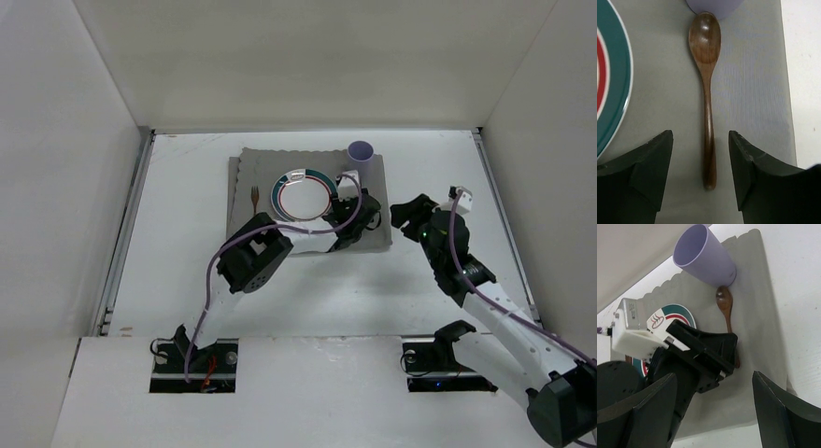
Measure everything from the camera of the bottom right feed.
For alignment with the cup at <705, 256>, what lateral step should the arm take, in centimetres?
1.9cm to the left.
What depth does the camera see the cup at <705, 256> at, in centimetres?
Roughly 31.6cm.
